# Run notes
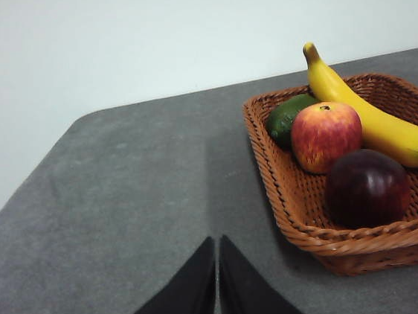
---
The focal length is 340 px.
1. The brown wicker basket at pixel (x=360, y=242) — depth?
19.9 cm
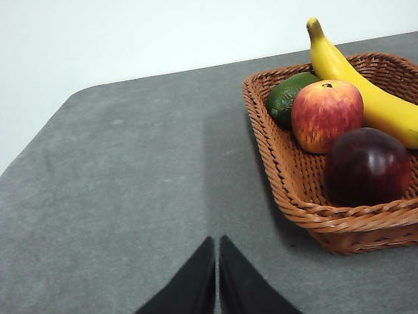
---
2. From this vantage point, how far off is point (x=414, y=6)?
67.7 cm
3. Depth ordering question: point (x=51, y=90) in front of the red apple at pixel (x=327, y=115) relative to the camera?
nope
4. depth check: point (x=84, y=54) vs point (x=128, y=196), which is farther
point (x=84, y=54)
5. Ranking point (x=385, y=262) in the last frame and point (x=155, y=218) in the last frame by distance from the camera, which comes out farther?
point (x=155, y=218) in the last frame
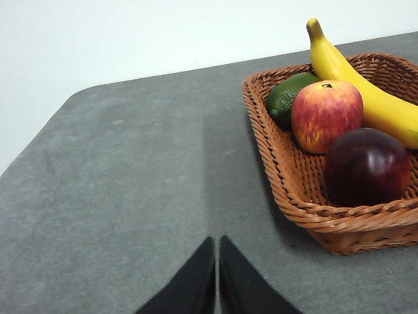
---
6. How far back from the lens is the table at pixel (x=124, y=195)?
36.5 cm
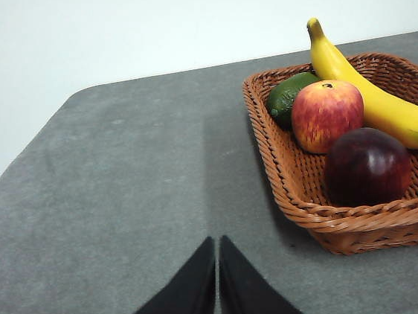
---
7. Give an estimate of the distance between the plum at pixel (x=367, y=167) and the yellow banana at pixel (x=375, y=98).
14.0 cm
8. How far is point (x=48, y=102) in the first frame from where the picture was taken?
72.4 cm
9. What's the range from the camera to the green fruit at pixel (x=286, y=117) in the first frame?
38.8 cm
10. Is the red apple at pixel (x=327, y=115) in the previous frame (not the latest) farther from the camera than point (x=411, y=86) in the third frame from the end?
nope
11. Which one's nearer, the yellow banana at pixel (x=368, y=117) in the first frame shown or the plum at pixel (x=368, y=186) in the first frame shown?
the plum
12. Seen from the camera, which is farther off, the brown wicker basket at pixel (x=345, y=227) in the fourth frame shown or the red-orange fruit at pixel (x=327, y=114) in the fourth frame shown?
the red-orange fruit
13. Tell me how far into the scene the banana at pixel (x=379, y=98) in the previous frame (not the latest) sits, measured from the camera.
35.0 cm
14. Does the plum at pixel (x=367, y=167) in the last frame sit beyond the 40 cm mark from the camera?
nope
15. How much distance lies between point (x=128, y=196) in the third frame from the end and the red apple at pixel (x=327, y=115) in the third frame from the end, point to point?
21.8 cm
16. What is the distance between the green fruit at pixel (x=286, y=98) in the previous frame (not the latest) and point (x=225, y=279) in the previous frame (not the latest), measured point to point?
30.7 cm
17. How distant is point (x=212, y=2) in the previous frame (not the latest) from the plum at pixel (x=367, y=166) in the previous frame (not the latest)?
52.0 cm
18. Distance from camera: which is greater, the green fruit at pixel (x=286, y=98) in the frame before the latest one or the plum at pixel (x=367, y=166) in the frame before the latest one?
the green fruit
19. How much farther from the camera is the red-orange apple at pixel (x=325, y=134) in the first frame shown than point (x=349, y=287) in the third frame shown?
9.0 cm
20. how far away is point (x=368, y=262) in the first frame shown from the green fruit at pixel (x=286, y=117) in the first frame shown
19.8 cm
